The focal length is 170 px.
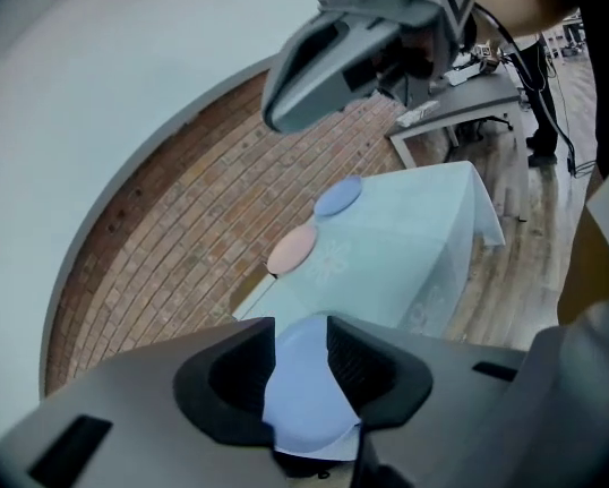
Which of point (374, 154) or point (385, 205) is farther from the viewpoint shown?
point (374, 154)

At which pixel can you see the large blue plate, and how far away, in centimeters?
(308, 388), 28.3 centimeters

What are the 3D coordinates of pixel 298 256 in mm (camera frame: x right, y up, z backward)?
(-24, -48, -661)

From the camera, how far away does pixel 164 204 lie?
603 millimetres

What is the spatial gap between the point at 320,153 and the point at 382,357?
944 mm

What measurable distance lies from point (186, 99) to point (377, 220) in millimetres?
800

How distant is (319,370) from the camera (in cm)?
30.0

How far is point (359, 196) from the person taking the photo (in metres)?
0.662

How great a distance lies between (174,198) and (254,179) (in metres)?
0.359

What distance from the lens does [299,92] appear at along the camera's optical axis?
0.076 m

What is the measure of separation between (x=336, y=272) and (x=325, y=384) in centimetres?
27.4

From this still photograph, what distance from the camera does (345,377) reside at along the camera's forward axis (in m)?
0.079

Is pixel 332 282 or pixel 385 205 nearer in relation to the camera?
pixel 332 282

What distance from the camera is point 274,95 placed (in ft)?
0.295

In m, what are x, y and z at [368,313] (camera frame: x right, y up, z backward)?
(0.128, -0.140, -0.324)

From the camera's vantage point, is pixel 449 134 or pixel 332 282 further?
pixel 449 134

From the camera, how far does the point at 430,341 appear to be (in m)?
0.057

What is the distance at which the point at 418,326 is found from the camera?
0.983ft
